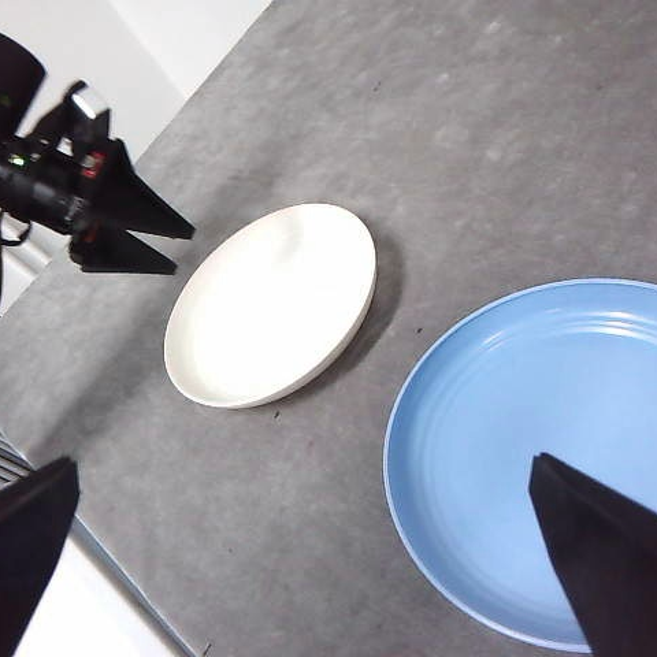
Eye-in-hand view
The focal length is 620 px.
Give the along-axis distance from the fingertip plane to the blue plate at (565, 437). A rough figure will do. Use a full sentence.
For the fingertips to be even with the blue plate at (565, 437), the arm must advance 18 centimetres.

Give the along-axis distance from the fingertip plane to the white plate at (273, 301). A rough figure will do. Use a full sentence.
For the fingertips to be even with the white plate at (273, 301), the arm must advance 39 centimetres.

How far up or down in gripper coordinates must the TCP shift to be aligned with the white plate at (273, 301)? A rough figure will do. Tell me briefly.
Shift 10 centimetres down.

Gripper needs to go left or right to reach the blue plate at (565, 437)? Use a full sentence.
Relative to the gripper, the blue plate at (565, 437) is on the right.

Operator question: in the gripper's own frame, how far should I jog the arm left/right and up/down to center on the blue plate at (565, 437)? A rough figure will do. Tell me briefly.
Shift 14 centimetres right and 10 centimetres down.

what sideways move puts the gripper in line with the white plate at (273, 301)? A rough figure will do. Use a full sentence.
The side-to-side move that centers the gripper on the white plate at (273, 301) is 3 centimetres left.

